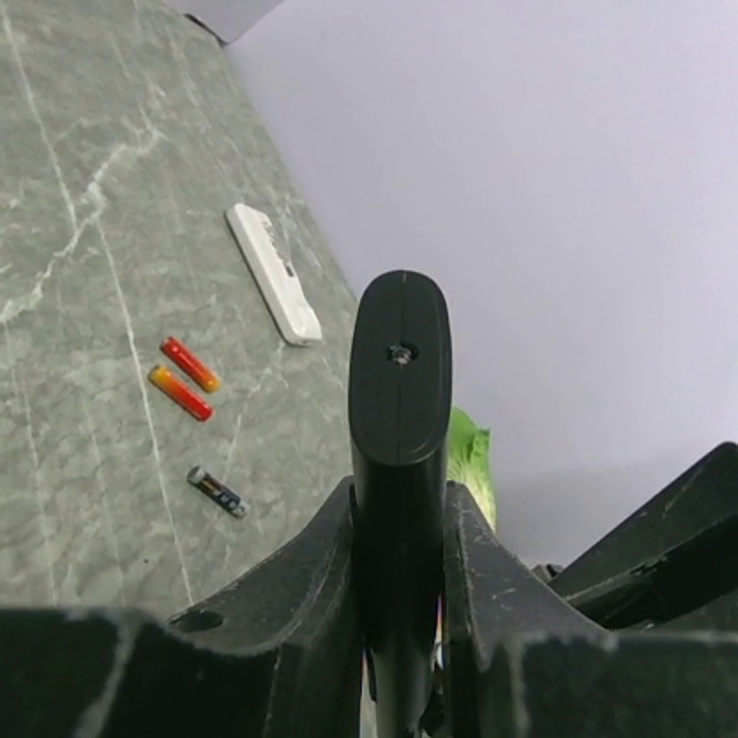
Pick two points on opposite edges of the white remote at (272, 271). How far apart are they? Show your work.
Real span: about 13.6 cm
Edges: (239, 203), (308, 344)
Span in the image = sqrt((308 - 239)^2 + (344 - 203)^2) = 157 px
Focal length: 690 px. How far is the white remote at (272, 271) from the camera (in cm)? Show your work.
Distance = focal length * real span / span in the image = 690 * 13.6 / 157 = 59.8 cm
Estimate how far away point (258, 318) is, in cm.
55.6
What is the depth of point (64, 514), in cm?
30.5
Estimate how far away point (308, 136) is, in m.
0.82
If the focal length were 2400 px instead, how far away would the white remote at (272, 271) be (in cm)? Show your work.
Distance = focal length * real span / span in the image = 2400 * 13.6 / 157 = 207.9 cm
